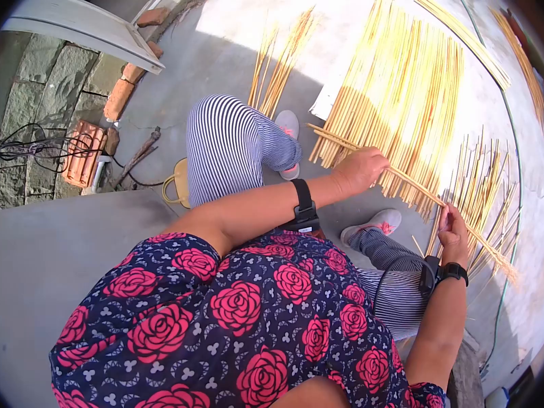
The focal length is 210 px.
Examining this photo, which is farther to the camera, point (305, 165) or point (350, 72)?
point (305, 165)

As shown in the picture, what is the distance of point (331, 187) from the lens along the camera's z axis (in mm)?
337

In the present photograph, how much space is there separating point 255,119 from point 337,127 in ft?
0.70

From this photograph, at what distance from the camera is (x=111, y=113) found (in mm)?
777

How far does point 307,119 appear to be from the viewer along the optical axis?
0.71 metres

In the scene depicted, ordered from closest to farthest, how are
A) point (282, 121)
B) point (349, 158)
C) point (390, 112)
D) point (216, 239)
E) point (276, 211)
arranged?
point (216, 239) < point (276, 211) < point (349, 158) < point (390, 112) < point (282, 121)

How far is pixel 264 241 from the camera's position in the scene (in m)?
0.35

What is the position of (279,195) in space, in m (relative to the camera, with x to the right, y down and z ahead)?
(0.010, -0.013, 0.313)

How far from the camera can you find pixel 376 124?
0.45 meters

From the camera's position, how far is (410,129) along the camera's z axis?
43.1 centimetres

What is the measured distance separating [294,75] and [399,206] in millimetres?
647

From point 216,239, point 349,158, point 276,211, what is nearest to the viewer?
point 216,239

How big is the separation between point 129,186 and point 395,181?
1.14 meters

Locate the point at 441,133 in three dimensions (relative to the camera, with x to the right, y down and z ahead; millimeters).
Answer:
(472, -199, 415)

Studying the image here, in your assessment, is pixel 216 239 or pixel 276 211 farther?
pixel 276 211

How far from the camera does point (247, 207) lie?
0.953 ft

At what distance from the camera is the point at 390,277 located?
1.180ft

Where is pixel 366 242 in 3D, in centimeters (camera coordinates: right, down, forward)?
(29.6, 11.7, 60.1)

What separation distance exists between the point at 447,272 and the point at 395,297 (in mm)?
116

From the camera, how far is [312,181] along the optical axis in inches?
13.68

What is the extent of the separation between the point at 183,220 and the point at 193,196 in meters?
0.10

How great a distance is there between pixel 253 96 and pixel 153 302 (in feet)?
2.51

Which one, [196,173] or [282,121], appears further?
[282,121]
